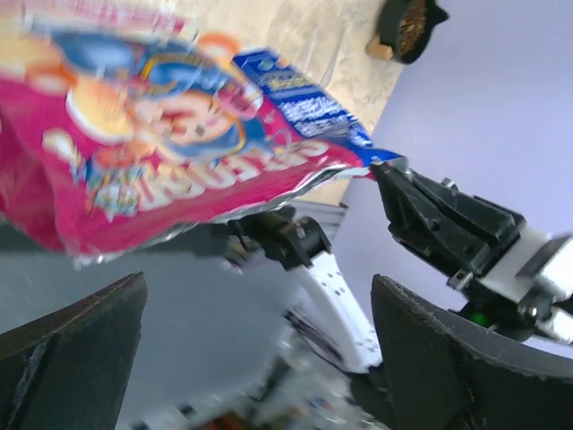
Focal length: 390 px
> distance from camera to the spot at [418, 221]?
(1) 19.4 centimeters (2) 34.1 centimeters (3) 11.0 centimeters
2
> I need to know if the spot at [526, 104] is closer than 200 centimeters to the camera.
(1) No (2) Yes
2
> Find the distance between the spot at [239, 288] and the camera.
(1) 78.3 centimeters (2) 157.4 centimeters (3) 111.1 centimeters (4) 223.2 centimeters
1
